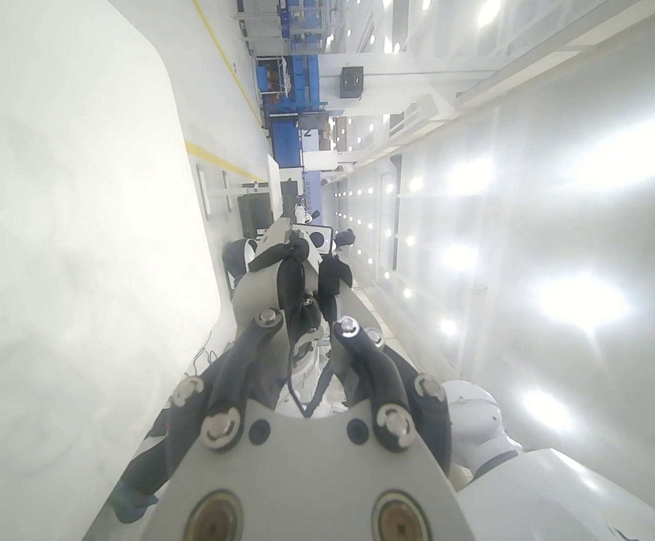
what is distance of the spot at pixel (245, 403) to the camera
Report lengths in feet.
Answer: 0.2
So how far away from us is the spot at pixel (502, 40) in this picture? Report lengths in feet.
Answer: 12.0
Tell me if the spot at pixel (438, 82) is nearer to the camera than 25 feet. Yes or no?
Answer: Yes
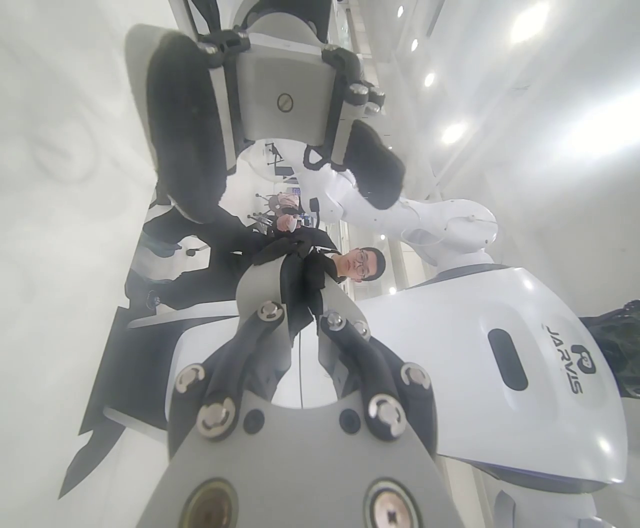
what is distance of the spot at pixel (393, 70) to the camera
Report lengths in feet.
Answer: 17.0
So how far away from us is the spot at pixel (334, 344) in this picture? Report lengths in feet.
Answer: 0.3
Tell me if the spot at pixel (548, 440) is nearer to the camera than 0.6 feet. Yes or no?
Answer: No
